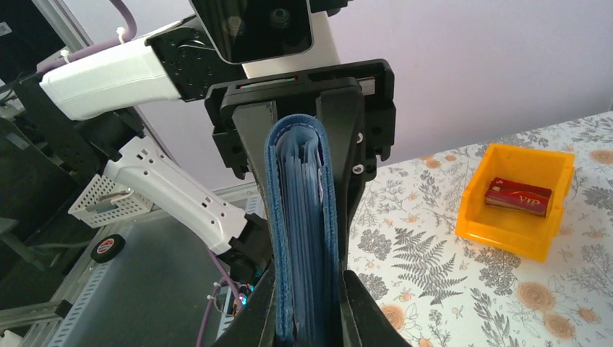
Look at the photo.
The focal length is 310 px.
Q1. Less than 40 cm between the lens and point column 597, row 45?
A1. No

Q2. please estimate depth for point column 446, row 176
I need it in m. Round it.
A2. Approximately 0.63 m

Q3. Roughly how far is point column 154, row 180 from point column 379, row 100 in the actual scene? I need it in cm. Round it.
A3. Approximately 34 cm

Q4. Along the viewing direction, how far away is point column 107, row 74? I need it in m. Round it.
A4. Approximately 0.29 m

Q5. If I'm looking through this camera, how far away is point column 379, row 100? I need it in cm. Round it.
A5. Approximately 17 cm

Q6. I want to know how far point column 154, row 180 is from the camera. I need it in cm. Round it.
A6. Approximately 41 cm

